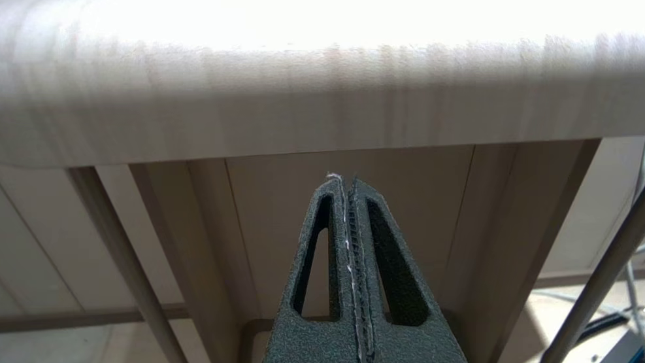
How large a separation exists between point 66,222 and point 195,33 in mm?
767

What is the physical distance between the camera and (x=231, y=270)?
813 mm

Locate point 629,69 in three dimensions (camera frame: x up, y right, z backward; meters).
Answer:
(0.050, 0.137, -0.197)

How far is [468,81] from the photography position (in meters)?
0.197

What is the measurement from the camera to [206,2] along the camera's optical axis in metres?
0.208

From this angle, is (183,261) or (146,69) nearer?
(146,69)

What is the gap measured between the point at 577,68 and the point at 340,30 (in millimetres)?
107

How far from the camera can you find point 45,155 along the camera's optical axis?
21.1cm

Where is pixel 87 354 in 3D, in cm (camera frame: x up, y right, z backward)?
(-38.2, -52.1, -90.0)

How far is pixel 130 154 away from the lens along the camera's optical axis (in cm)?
21.4

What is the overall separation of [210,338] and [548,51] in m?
0.693

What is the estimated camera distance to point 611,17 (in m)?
0.195

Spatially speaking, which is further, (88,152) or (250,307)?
(250,307)

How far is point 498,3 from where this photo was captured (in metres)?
0.199

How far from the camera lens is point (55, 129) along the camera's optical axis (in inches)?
7.96

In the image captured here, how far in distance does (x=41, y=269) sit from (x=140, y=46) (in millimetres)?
904

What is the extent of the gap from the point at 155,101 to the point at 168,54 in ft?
0.072

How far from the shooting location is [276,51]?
0.636ft

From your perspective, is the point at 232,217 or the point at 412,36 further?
the point at 232,217

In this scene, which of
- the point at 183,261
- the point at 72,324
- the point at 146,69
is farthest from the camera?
the point at 72,324

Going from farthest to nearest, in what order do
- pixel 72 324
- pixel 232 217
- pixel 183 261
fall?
pixel 72 324
pixel 232 217
pixel 183 261

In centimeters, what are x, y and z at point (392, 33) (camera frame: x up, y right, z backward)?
(6.6, 3.1, -19.5)

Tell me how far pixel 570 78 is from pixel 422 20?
72 millimetres
